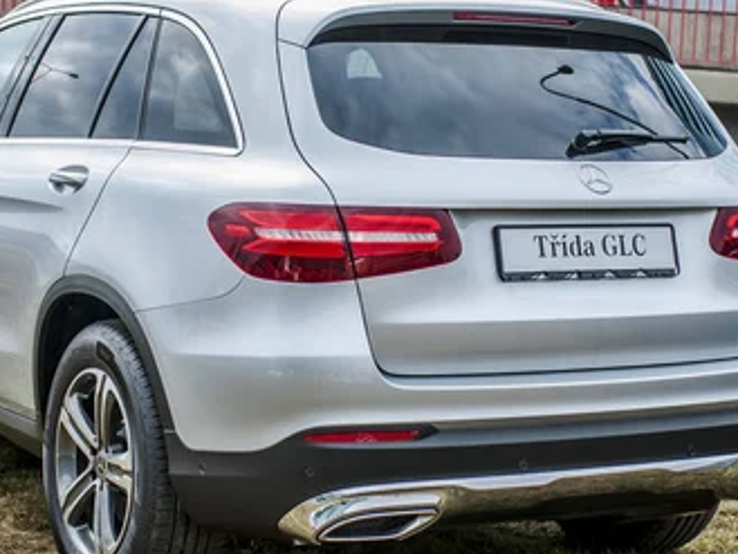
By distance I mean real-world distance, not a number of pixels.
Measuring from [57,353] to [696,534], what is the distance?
1938mm

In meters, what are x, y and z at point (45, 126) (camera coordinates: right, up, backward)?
(-0.96, 0.45, -5.36)

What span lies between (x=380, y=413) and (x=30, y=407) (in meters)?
1.43

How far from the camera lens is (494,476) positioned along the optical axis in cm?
422

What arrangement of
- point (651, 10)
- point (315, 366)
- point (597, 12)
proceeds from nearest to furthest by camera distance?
point (315, 366) < point (597, 12) < point (651, 10)

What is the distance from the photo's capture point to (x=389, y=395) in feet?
13.5

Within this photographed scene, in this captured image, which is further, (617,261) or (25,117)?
(25,117)

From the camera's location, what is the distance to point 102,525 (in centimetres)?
466

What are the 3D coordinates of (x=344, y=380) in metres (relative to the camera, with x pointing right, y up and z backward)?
(-0.06, -0.23, -4.09)

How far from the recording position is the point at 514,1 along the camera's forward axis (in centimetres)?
481

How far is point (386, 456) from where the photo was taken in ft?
13.5

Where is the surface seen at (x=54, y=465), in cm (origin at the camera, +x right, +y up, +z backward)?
(-85, -51, -491)

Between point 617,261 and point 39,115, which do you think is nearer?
point 617,261

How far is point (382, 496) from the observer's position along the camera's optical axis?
13.6ft

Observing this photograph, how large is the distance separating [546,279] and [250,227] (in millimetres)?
719

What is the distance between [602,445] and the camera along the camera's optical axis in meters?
4.34

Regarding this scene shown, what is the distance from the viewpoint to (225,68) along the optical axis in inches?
180

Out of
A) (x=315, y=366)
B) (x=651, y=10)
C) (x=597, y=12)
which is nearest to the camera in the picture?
(x=315, y=366)

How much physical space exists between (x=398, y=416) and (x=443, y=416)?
11cm

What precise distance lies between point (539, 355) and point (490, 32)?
35.3 inches

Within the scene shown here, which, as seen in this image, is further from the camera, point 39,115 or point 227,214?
point 39,115

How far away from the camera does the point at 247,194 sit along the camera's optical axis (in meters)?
4.22

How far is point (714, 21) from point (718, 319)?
14.9m
